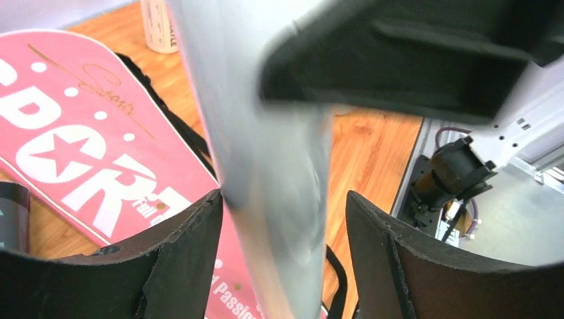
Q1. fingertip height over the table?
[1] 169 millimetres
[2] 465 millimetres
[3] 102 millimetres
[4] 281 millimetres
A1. 4

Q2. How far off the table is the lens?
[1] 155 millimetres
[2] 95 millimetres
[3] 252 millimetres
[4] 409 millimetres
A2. 4

